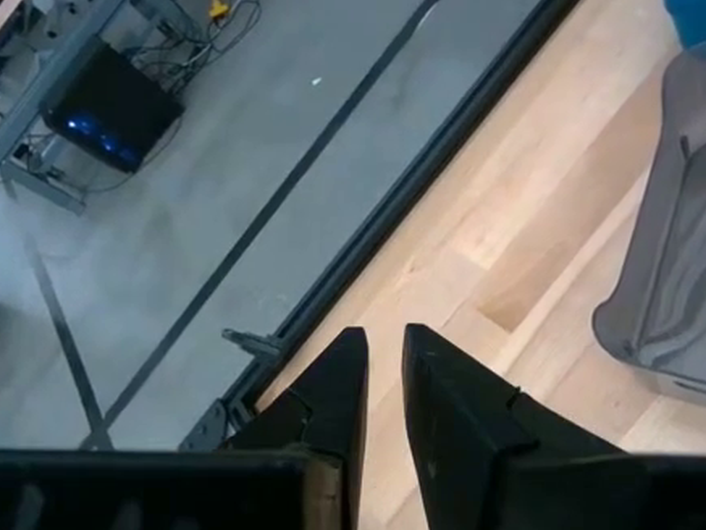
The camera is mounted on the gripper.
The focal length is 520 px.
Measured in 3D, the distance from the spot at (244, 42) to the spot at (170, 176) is 84 cm.
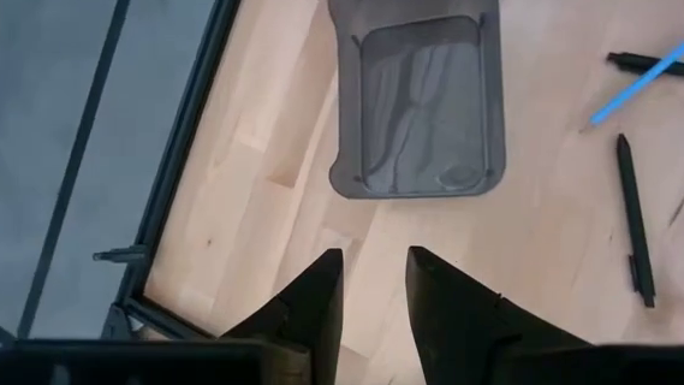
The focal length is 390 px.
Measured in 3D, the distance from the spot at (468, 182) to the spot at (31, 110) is 223 cm.
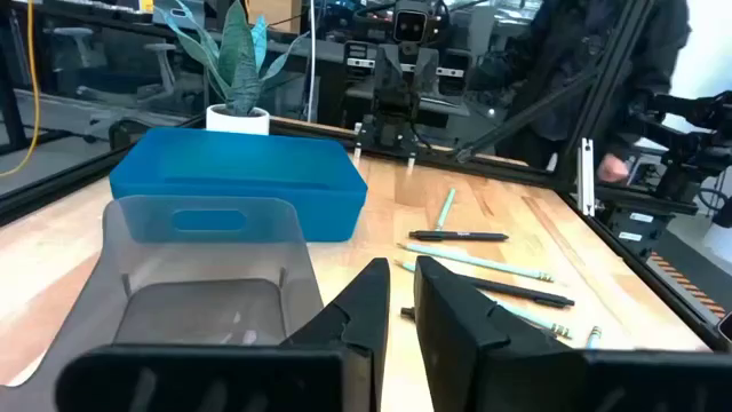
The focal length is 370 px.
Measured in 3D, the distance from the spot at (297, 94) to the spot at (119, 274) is 79 cm.
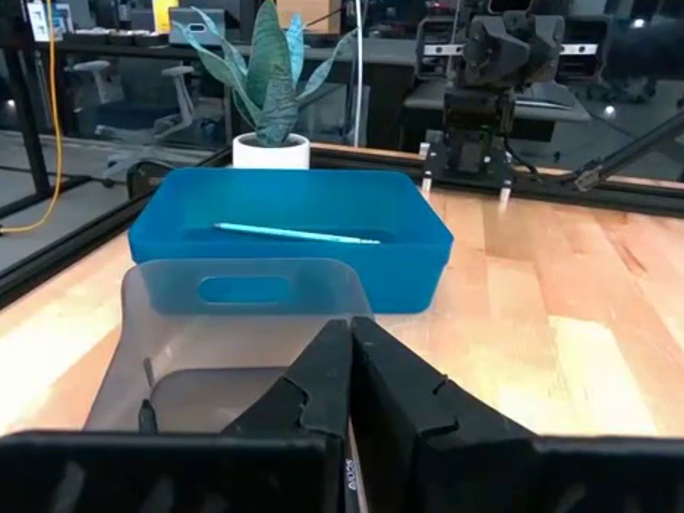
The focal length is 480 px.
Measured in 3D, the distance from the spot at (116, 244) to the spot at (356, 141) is 66 cm.
